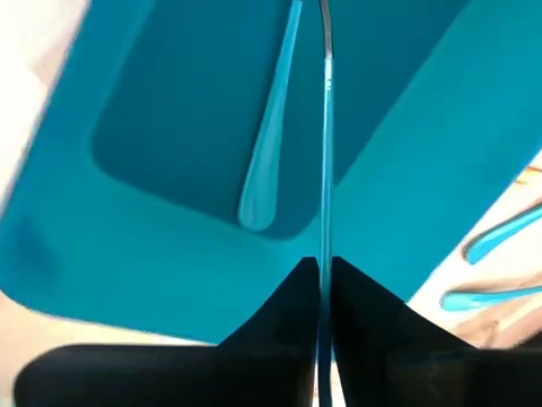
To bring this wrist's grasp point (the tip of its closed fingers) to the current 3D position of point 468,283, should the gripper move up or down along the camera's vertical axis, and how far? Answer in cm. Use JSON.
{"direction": "down", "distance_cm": 3.7}

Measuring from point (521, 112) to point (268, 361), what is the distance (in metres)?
0.129

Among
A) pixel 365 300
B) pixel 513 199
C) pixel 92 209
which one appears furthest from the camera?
pixel 513 199

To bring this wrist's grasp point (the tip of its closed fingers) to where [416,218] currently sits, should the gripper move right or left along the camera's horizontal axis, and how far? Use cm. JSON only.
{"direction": "right", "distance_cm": 4.1}

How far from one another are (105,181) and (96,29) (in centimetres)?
5.6

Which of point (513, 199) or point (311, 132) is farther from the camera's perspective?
point (513, 199)

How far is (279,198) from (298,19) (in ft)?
0.251

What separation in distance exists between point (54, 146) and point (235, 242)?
0.273 feet

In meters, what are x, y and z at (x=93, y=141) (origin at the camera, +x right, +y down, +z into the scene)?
(-0.066, -0.023, 0.138)

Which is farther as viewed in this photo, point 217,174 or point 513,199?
point 513,199

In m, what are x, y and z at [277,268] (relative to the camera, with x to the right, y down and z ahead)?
(0.003, 0.033, 0.184)

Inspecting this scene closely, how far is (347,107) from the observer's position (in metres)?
0.161

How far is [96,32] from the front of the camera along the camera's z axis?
0.122 metres

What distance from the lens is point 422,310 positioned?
0.843ft

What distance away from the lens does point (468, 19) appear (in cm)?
15.3

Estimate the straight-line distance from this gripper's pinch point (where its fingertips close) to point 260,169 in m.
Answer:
0.068

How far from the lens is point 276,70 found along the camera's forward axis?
144 millimetres

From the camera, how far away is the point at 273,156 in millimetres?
163

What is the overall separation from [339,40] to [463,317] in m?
0.237

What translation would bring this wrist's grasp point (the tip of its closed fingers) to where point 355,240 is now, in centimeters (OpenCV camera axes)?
(2.2, -0.4, 4.8)

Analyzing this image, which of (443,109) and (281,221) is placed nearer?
(443,109)

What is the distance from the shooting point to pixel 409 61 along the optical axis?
0.517ft

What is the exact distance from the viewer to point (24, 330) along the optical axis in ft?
0.573

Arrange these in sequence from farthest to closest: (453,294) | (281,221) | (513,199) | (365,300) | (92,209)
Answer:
1. (453,294)
2. (513,199)
3. (281,221)
4. (92,209)
5. (365,300)

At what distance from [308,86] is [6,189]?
0.124 metres

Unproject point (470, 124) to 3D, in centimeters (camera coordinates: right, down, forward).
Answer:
(7.5, -3.0, 13.5)

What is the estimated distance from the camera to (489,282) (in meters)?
0.263
